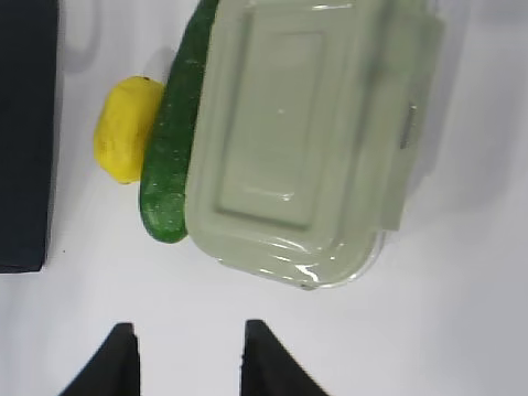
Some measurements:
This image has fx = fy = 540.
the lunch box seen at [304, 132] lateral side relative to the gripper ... Right.
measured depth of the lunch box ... 230 mm.
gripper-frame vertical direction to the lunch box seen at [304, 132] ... Up.
